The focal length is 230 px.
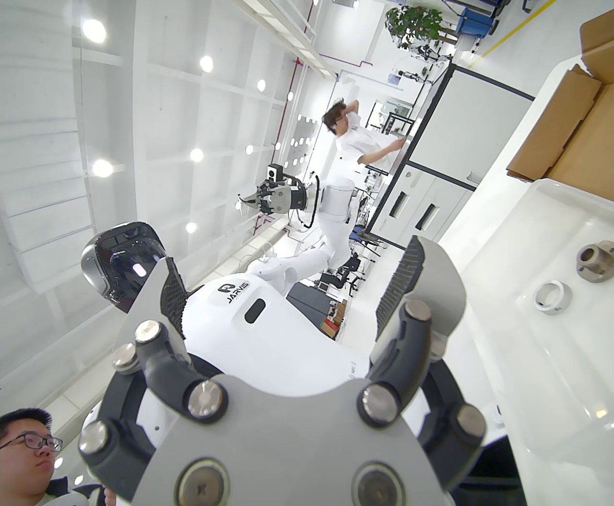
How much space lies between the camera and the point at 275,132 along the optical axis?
6.690 m

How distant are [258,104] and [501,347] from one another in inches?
256.78

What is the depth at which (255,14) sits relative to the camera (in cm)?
431.7

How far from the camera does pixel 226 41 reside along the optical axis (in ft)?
13.809

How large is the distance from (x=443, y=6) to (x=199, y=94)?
14.801 ft

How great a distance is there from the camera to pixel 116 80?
316.8cm

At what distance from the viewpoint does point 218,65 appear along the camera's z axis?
4.314 meters

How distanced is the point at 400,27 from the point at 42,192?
20.707ft

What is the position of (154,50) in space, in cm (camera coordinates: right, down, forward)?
(-206.4, -289.0, 325.4)

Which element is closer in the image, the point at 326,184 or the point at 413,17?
the point at 326,184

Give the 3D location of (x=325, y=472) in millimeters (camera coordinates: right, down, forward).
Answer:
(7, 48, 46)

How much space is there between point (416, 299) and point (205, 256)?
6.784 m

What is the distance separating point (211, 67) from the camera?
4.186 meters

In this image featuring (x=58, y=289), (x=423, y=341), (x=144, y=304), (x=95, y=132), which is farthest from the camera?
(x=58, y=289)

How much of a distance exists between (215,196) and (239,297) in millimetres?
5814

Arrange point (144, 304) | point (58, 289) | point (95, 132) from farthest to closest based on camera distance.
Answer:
point (58, 289) > point (95, 132) > point (144, 304)

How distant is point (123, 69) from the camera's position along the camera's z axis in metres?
3.137

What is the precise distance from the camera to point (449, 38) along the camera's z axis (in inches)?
150.91

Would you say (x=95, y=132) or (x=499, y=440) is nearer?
(x=499, y=440)

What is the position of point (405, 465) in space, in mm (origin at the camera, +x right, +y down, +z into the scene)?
(24, 47, 46)

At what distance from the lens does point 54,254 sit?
357.0 centimetres

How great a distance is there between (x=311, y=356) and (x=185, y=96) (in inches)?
195.88
